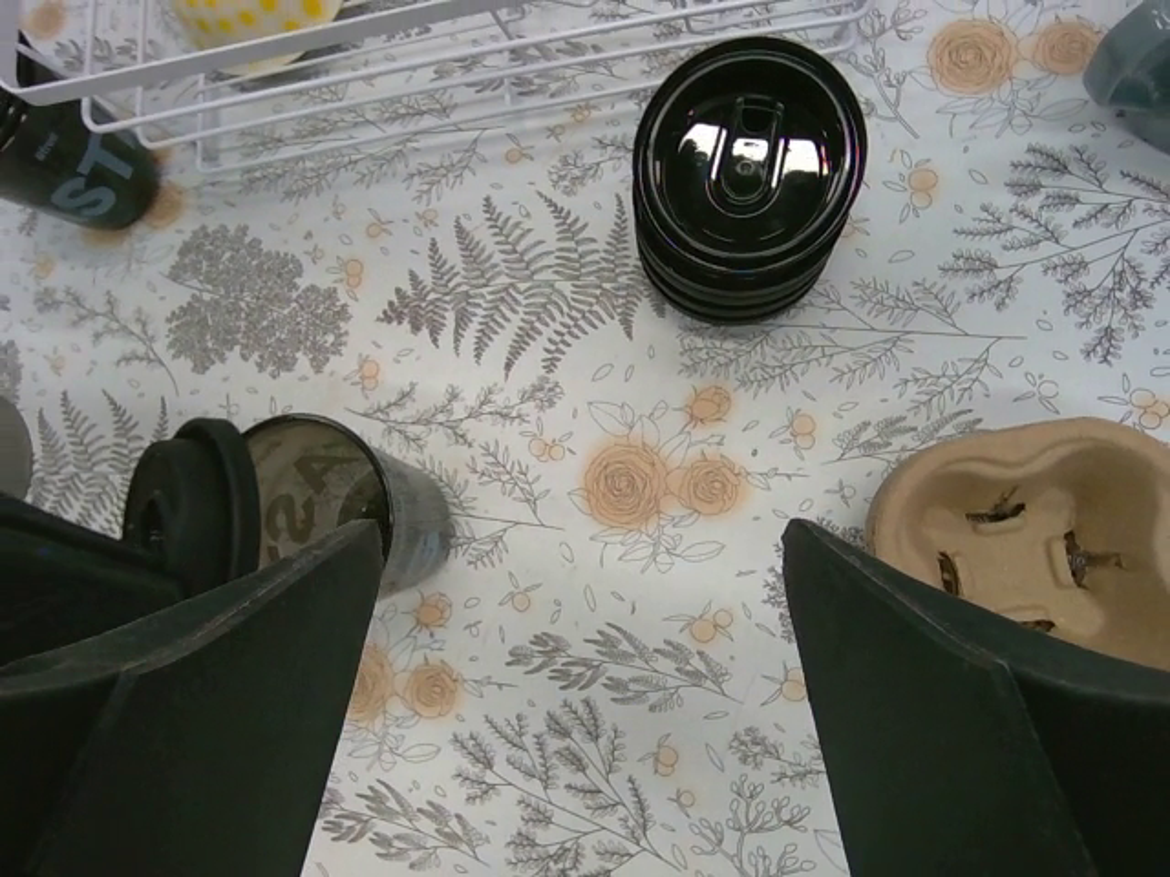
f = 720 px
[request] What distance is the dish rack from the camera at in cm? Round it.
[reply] 41 centimeters
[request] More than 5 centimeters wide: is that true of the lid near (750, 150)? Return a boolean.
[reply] true
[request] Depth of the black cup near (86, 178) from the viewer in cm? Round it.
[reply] 39 centimeters
